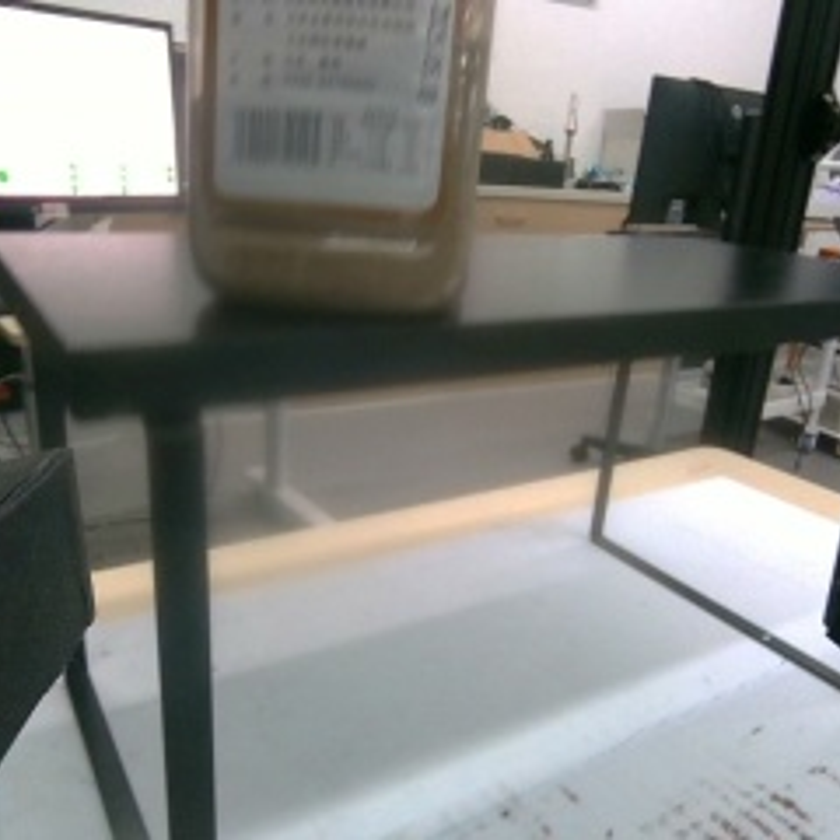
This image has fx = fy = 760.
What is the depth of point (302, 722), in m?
0.357
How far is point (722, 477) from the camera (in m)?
0.675
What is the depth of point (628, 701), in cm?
38.5
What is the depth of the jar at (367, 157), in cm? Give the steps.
True span ≈ 6.6 cm
Endpoints: (190, 157), (477, 157)
Span in the image = 477 − 190 = 287 px
Distance = focal length × true span ÷ span in the image = 760 × 6.6 ÷ 287 = 17.5 cm
